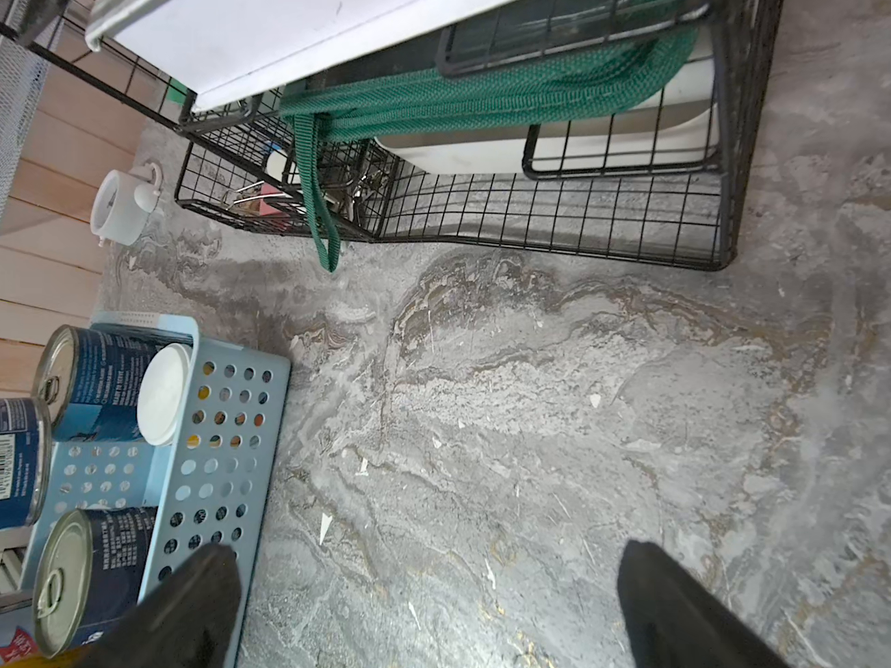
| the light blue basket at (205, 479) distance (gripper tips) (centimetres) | 26.8 |
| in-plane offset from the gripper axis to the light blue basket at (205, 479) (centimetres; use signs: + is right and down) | -15.3, 14.7 |
